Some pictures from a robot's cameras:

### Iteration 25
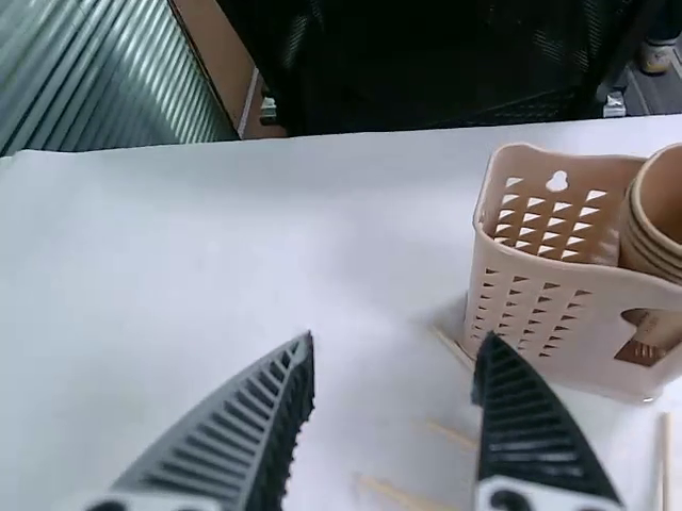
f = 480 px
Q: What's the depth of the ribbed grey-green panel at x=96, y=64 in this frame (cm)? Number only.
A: 79.3
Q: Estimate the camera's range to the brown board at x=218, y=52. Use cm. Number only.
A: 106.3

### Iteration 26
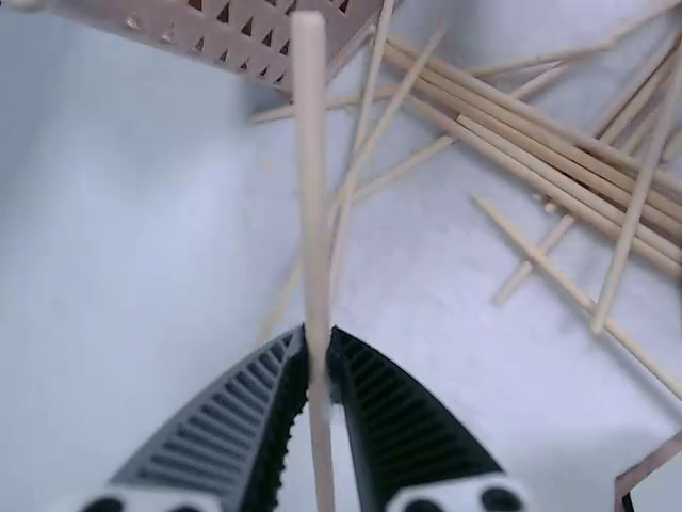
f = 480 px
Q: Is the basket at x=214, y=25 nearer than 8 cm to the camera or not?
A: Nope
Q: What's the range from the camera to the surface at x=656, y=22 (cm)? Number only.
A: 20.5
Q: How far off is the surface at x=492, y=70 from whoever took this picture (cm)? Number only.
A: 23.2
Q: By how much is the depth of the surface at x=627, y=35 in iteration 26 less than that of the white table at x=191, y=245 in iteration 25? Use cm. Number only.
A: 26.4
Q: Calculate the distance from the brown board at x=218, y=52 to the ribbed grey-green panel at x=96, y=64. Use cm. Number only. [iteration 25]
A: 32.9

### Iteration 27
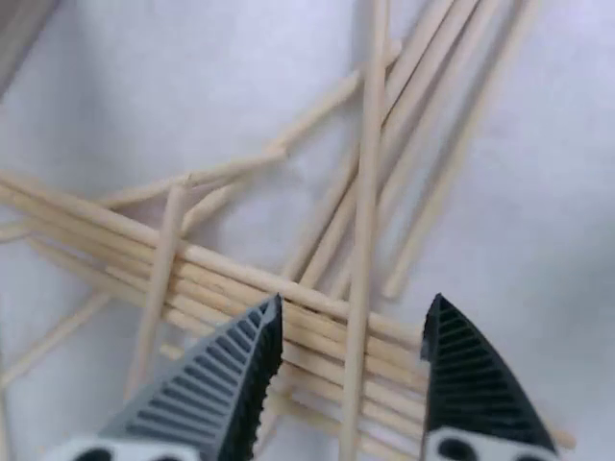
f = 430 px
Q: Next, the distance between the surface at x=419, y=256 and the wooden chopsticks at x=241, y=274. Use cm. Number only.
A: 5.9
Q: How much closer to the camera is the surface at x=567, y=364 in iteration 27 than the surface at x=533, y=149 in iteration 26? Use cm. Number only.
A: 9.2

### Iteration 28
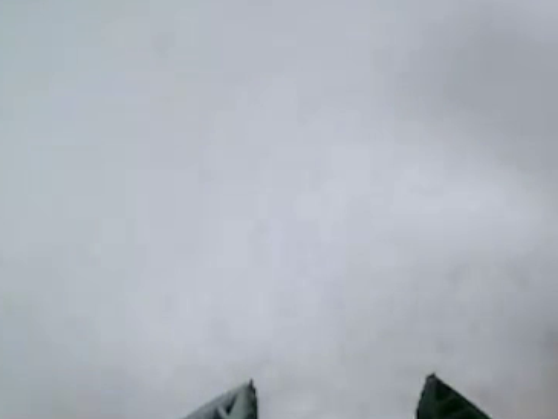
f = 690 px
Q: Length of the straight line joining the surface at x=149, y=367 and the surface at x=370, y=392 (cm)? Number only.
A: 7.3
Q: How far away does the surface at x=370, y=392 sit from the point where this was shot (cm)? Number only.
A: 20.9
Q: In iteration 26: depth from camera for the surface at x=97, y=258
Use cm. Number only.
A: 37.0
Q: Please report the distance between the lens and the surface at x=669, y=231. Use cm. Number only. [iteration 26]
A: 21.4

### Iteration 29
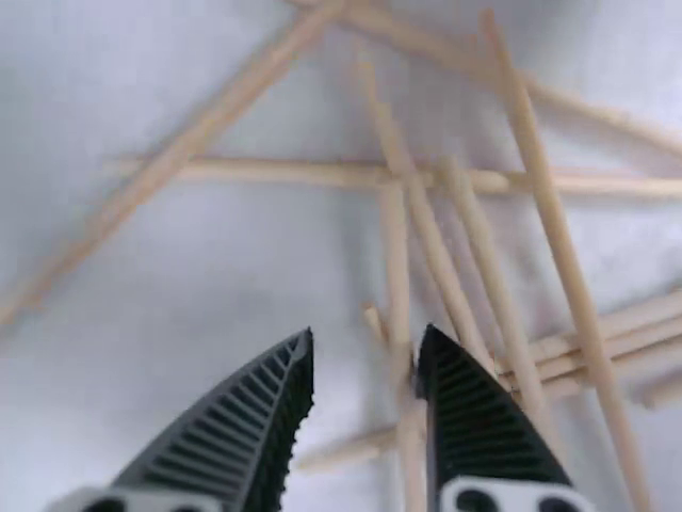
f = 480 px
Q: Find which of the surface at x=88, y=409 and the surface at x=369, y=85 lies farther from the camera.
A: surface at x=88, y=409
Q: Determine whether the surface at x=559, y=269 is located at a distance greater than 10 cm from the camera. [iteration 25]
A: Yep
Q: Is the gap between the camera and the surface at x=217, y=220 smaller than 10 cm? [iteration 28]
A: Nope
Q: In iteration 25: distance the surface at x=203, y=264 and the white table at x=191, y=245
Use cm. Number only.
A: 2.8
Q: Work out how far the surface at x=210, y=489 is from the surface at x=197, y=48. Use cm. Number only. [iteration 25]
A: 107.8
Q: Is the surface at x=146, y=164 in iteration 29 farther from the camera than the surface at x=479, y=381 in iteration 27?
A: Yep
